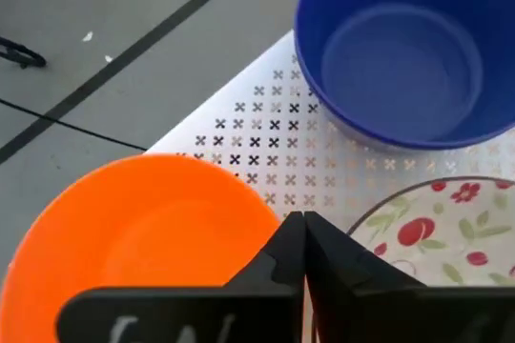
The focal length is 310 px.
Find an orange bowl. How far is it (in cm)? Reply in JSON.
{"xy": [158, 222], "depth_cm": 16.9}
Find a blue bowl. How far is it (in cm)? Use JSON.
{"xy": [430, 71], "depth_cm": 18.0}
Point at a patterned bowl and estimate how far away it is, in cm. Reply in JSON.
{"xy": [475, 232], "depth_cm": 13.8}
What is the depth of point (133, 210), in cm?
16.3
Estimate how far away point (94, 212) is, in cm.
15.3
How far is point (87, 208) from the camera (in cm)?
14.9
